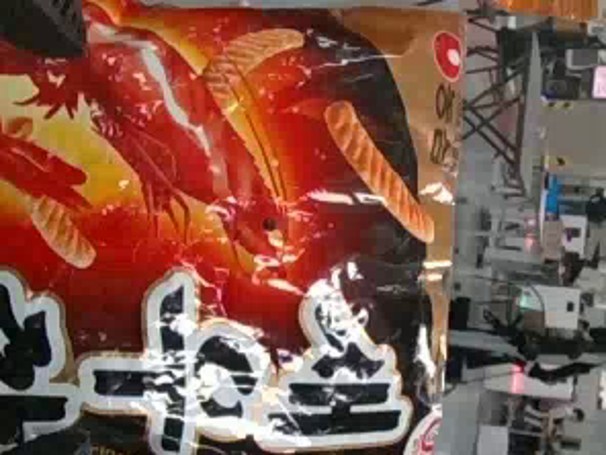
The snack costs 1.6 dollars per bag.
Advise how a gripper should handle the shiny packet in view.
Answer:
Grip it gently by a sealed edge so that the contents aren't crushed.
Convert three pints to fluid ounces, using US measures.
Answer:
Three US pints equal 48 US fluid ounces.
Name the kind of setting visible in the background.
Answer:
A cluttered indoor workspace
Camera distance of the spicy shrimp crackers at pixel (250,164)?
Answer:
8.3 inches
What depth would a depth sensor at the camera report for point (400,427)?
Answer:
8.9 inches
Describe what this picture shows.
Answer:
A shiny red and black snack bag with a shrimp, ridged snack pieces and large Korean-style lettering on it is held close to the camera, with a blurry, cluttered room behind it.
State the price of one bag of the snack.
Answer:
One bag costs 1.6 dollars.
